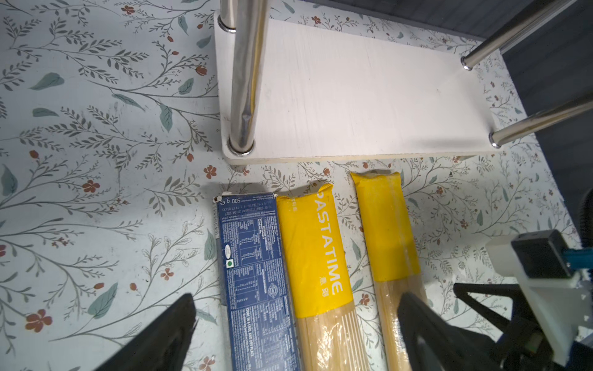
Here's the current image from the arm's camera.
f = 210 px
How far is the yellow PASTATIME bag near x=309, y=228 beyond where the jaws currently end, along the gripper axis? Answer: 16.1 cm.
Does the end effector need a leftward or rightward shift to align with the yellow PASTATIME bag near x=309, y=228? Answer: Right.
